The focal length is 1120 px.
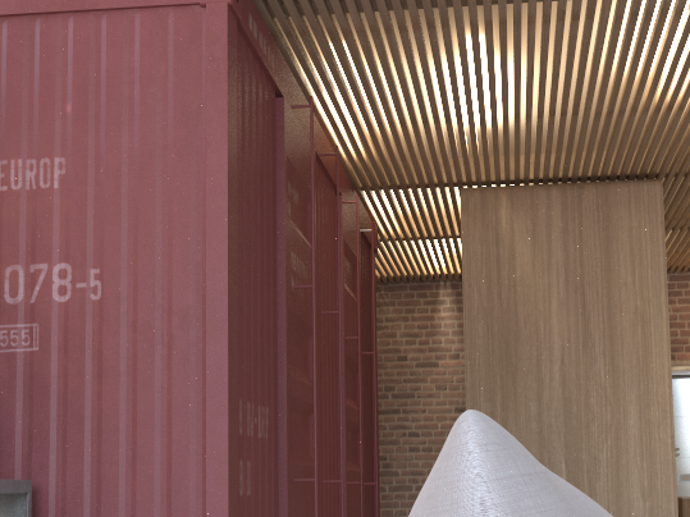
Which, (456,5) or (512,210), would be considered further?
(512,210)

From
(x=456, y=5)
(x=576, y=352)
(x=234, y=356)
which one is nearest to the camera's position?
(x=234, y=356)

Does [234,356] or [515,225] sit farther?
[515,225]

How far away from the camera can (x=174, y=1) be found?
4.81m

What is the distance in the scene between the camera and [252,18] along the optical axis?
523cm

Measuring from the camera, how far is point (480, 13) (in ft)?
20.1

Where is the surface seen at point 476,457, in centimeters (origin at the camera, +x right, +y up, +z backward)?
(5, -8, -45)

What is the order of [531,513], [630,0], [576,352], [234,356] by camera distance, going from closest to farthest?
[531,513], [234,356], [630,0], [576,352]

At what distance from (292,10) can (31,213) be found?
5.39 feet

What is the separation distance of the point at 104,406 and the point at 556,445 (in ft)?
13.9

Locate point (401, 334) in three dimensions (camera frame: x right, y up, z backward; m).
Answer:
(0.62, -0.84, -12.25)

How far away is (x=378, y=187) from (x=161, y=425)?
4441 millimetres

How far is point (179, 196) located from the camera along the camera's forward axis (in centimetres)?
465

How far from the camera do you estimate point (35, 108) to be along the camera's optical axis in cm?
483

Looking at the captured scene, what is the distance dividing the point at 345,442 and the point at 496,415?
131 cm

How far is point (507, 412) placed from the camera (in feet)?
26.2

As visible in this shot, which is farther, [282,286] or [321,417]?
[321,417]

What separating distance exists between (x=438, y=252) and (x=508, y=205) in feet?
9.05

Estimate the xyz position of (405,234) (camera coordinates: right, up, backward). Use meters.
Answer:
(0.54, 0.21, -10.11)

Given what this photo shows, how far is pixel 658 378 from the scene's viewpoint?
7.88 metres

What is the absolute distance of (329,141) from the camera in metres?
7.48

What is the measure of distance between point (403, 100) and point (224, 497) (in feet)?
12.3

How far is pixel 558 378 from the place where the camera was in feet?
26.2
